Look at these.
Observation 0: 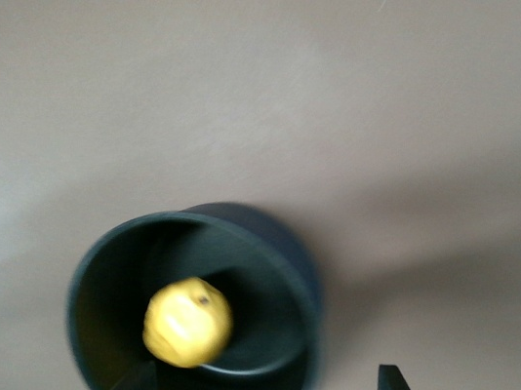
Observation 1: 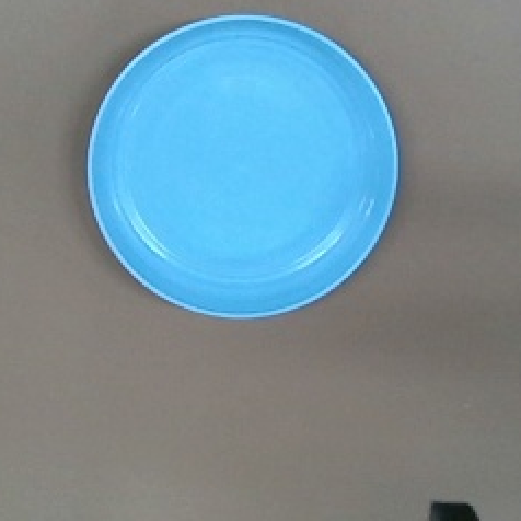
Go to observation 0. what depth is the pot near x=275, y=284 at Approx. 31 centimeters
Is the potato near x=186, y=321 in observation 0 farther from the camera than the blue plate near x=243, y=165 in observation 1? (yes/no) No
